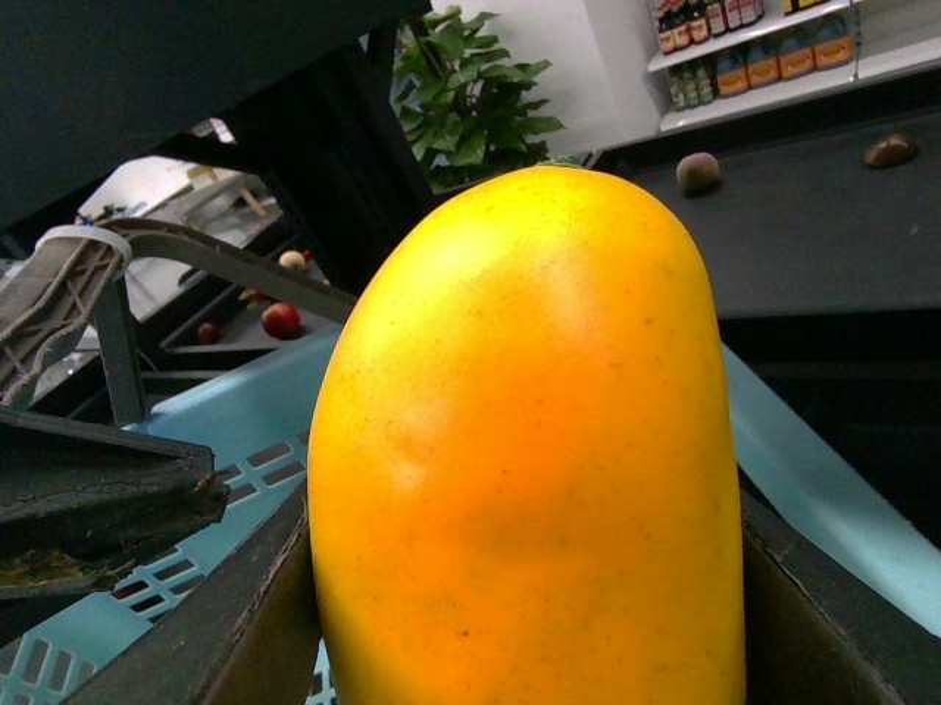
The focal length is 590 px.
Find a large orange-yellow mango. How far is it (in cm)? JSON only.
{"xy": [528, 456], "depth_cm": 6.4}
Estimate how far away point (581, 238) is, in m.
0.070
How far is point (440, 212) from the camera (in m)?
0.081
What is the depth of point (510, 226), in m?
0.072
